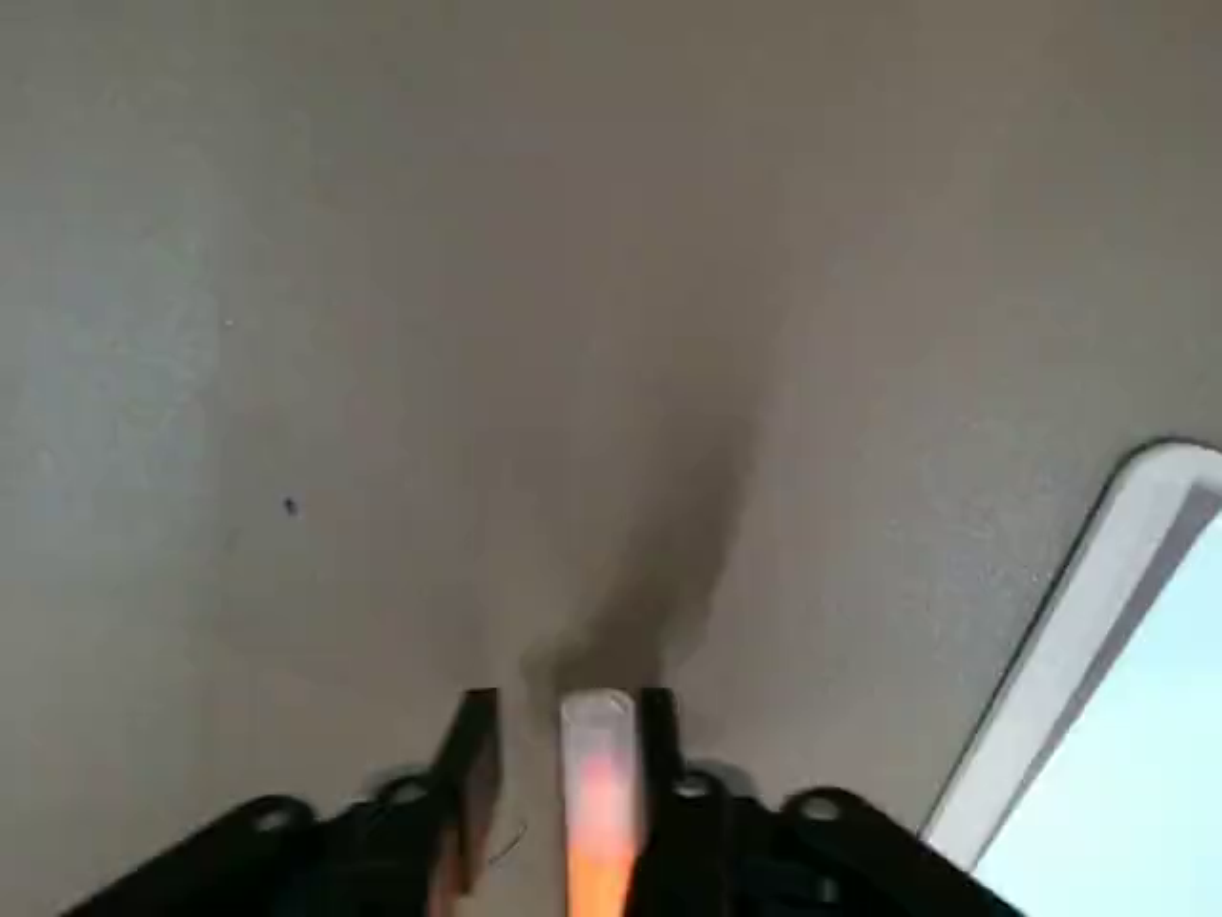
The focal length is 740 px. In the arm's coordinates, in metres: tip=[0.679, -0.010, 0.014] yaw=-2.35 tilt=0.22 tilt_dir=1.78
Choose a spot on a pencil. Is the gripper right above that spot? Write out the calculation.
Pencil: at (602, 805)
Spot straight below the gripper: (579, 696)
Offset right in the picture ≈ 0.006 m
Offset up in the picture ≈ -0.026 m
Picture right, in the arm's axes = (cos(yaw), sin(yaw)) = (cos(-2.35), sin(-2.35)) = (-0.703, -0.711)
Picture up, in the arm's axes = (-sin(yaw), cos(yaw)) = (0.711, -0.703)
Move = offset right × picture right + offset up × picture up = 0.006 × (-0.703, -0.711) + (-0.026) × (0.711, -0.703) = (-0.023, 0.014) m
New position = tip + move = (0.679, -0.010) + (-0.023, 0.014) = (0.656, 0.004) m
Distance to move = √((-0.023)² + 0.014²) = 0.027 m
Lined up (within 0.02 m)? 0.027 ≥ 0.02, so no
